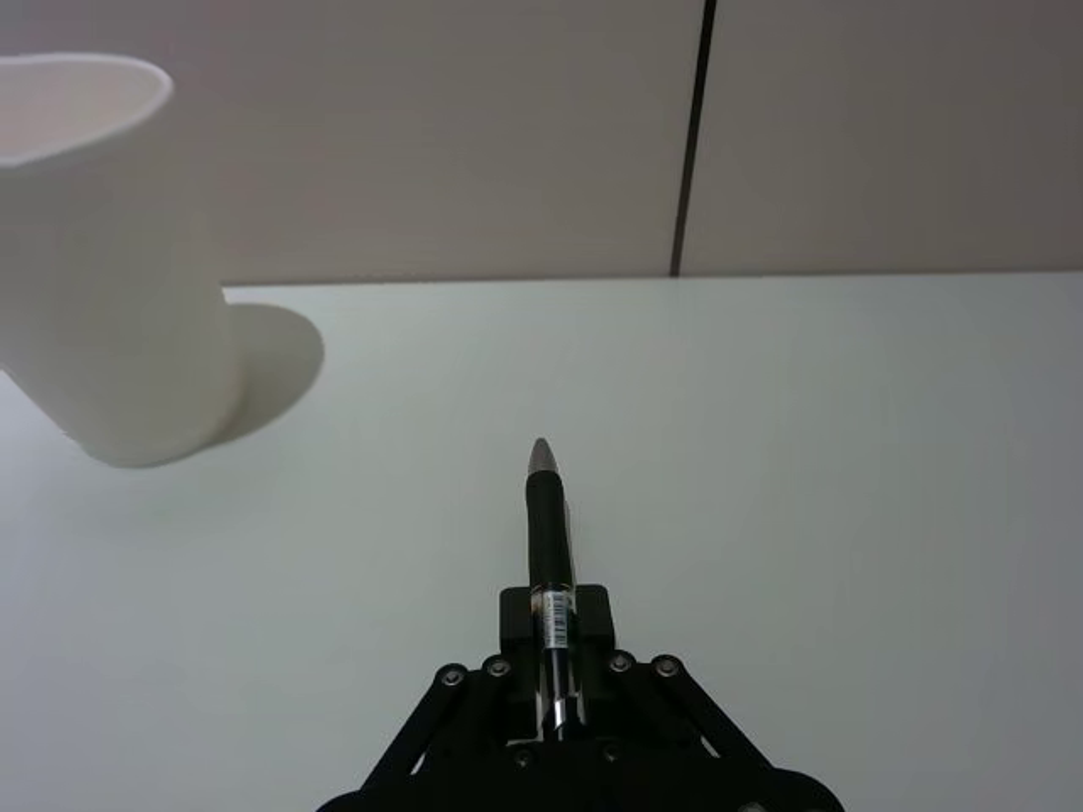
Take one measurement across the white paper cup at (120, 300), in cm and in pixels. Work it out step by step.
Actual span ~ 13.6 cm
Edges: (120, 58), (120, 464)
Span in pixels = 464 - 58 = 406 px
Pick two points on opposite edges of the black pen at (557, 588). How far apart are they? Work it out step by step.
Actual span ~ 1.0 cm
Edges: (532, 590), (574, 588)
Span in pixels = sqrt((574 - 532)**2 + (590 - 588)**2) = 42 px
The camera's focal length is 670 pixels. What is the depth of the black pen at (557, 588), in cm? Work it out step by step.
Distance from the camera = focal length * actual span / span in pixels = 670 * 1.0 / 42 = 16.0 cm
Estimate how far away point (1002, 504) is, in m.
0.229
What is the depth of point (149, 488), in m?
0.238
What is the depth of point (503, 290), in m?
0.312
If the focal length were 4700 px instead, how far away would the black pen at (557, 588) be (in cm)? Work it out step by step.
Distance from the camera = focal length * actual span / span in pixels = 4700 * 1.0 / 42 = 111.9 cm
